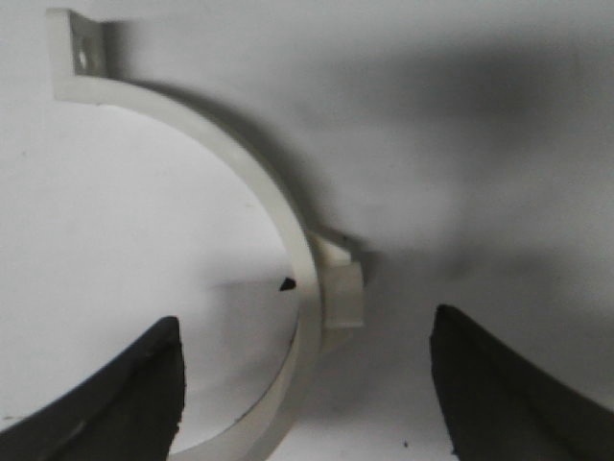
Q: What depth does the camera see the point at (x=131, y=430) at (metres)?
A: The depth is 0.083 metres.
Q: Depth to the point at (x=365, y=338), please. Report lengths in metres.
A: That's 0.148 metres.
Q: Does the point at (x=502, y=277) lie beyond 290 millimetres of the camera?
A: No
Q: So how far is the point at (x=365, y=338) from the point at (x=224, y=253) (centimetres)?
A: About 5.1 centimetres apart.
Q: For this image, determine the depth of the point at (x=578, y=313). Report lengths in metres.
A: The depth is 0.148 metres.
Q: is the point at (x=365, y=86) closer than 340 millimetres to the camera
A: Yes
